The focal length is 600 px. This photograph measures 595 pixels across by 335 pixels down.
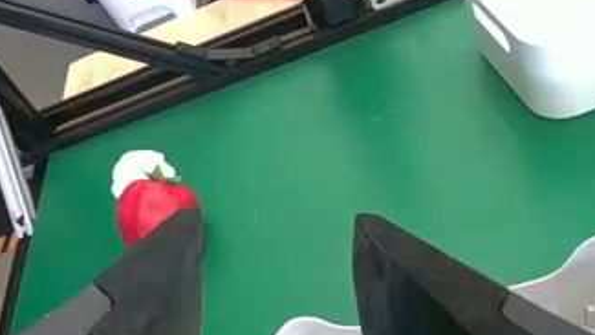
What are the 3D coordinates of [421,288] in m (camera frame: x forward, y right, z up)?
(0.081, 0.016, -0.016)

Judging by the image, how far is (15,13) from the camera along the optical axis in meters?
0.527

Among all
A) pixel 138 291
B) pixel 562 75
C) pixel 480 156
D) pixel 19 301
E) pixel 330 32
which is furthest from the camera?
pixel 330 32

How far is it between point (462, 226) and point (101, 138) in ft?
1.311

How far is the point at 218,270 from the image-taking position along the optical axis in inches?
18.60

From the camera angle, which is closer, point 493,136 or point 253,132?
point 493,136

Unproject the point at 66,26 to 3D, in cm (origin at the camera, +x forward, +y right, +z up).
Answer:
(54.9, -22.4, 13.7)

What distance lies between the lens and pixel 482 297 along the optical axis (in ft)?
0.252

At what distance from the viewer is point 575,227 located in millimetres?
405

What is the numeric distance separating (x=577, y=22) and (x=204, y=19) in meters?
0.443

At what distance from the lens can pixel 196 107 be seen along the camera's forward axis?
62.4 centimetres

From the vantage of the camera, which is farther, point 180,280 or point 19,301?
point 19,301

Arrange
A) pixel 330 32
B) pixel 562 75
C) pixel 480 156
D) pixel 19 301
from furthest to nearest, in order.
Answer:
1. pixel 330 32
2. pixel 19 301
3. pixel 480 156
4. pixel 562 75

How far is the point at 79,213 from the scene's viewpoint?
571 mm

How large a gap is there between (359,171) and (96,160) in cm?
29.4

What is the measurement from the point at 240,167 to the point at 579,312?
0.957ft

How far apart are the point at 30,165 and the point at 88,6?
7.683 feet

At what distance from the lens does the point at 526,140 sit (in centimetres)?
46.1

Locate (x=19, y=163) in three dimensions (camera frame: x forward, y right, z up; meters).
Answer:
(0.595, -0.292, 0.003)

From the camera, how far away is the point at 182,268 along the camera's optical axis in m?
0.080

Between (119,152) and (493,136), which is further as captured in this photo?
(119,152)

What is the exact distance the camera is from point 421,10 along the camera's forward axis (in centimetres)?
60.4

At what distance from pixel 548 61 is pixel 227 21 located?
0.393 meters
